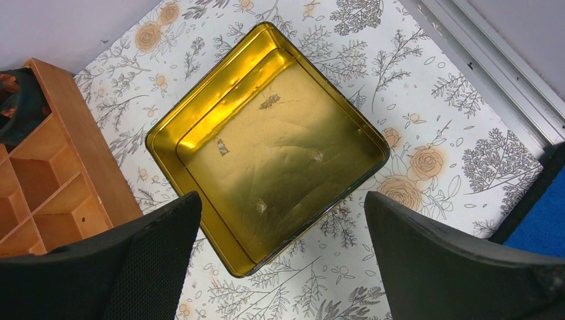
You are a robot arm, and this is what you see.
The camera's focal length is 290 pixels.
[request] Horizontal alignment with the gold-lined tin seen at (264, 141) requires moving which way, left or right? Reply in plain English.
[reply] Left.
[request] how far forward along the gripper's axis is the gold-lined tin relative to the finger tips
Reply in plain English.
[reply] Still 5.1 in.
